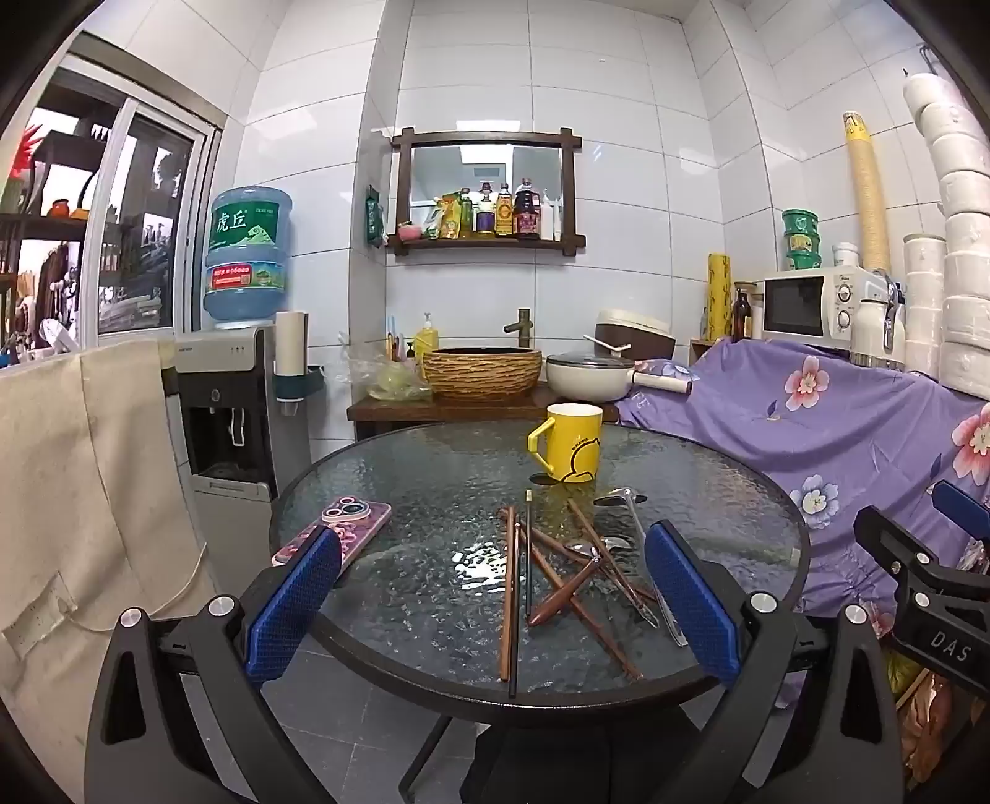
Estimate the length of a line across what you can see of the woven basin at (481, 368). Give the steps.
Physical size: about 36.4 cm
Edges: (422, 373), (539, 373)
Size in pixels = 539 - 422 = 117 px
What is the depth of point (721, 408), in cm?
92.9
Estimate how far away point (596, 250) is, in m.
1.41
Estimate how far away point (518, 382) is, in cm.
112.8
